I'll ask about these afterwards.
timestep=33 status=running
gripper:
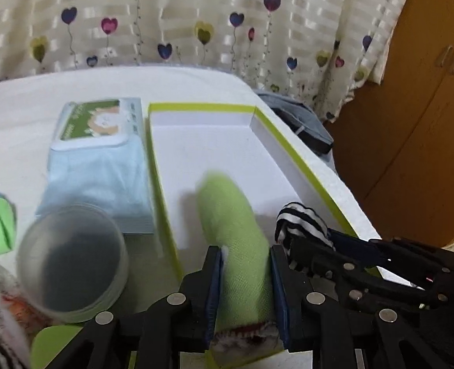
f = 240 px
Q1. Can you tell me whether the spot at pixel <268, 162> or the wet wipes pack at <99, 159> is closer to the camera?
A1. wet wipes pack at <99, 159>

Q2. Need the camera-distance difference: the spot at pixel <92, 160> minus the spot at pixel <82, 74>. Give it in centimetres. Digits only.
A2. -22.9

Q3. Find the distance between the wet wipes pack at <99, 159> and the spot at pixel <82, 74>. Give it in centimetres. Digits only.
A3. 36.3

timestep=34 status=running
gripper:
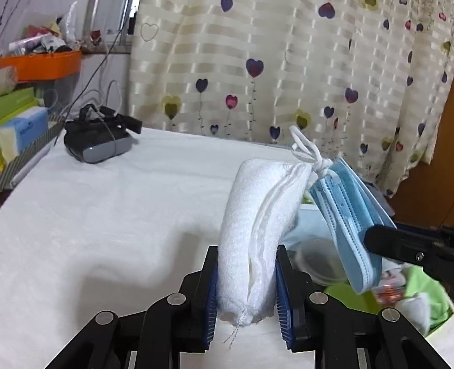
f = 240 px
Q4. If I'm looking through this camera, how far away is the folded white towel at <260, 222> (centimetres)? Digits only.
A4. 11.4

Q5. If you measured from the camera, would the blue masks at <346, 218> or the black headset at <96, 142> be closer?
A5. blue masks

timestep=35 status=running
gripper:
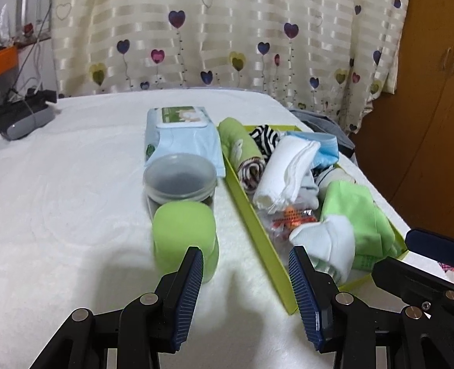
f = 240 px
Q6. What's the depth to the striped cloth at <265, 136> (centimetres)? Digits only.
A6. 33.6

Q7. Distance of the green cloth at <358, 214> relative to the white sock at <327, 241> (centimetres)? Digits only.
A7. 7.1

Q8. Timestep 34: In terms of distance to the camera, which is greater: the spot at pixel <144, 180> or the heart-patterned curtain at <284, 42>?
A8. heart-patterned curtain at <284, 42>

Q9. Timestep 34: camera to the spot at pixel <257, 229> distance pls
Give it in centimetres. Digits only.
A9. 11.1

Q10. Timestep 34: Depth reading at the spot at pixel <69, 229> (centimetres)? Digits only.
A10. 27.1

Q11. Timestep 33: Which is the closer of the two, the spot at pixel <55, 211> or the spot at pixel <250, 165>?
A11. spot at pixel <55, 211>

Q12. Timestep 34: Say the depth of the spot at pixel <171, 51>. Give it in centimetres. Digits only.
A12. 61.2

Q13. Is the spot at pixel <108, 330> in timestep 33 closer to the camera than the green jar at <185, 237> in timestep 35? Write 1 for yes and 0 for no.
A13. 1

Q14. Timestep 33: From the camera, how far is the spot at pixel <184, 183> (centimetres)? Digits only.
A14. 23.5

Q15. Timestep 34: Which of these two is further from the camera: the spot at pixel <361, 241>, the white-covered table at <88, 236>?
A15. white-covered table at <88, 236>

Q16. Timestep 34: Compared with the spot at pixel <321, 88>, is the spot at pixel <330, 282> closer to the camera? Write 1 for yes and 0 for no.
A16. 1

